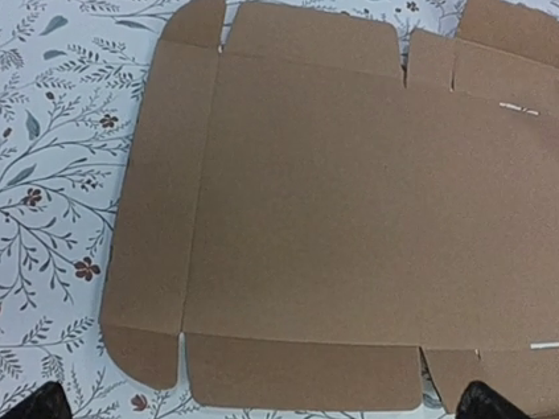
### Could you estimate how far the spot at (290, 49) is from the camera?
In camera coordinates, the spot at (290, 49) has a depth of 40.5 cm.

### What's the distance to the spot at (159, 381) from the camera position?
The spot at (159, 381) appears at a camera distance of 28.3 cm.

### How far do you reckon the spot at (486, 123) is from the spot at (290, 49)?
The segment joining the spot at (486, 123) and the spot at (290, 49) has a length of 21.6 cm.

### What's the distance to the spot at (508, 382) from the camera position?
The camera is separated from the spot at (508, 382) by 33.4 cm.

### How far off is the spot at (469, 201) from whoever took this picture?
In camera coordinates, the spot at (469, 201) has a depth of 38.9 cm.

### Calculate the distance from the spot at (469, 201) to the spot at (226, 342).
The spot at (469, 201) and the spot at (226, 342) are 24.8 cm apart.

### The spot at (486, 123) is it farther from camera than the spot at (225, 161)?
Yep

### Determine whether the spot at (226, 342) is positioned at a distance of less than 69 cm from the camera.
Yep

